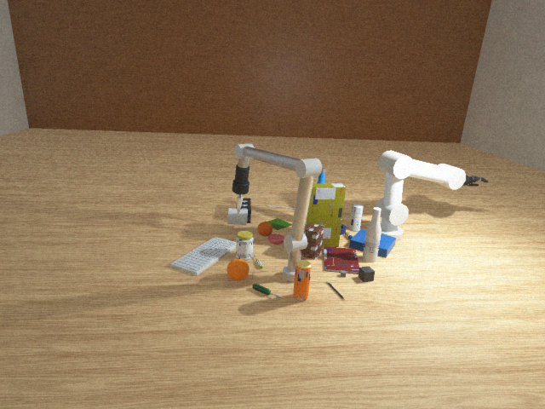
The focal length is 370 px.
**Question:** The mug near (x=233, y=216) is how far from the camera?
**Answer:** 5.7 ft

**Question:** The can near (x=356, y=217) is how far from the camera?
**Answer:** 6.0 ft

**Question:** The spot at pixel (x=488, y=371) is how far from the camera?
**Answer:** 3.3 ft

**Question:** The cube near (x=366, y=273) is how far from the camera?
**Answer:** 4.6 ft

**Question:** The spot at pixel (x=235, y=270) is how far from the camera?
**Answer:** 4.4 ft

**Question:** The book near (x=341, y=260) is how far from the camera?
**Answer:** 5.1 ft

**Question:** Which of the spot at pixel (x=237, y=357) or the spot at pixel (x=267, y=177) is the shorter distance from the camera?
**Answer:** the spot at pixel (x=237, y=357)

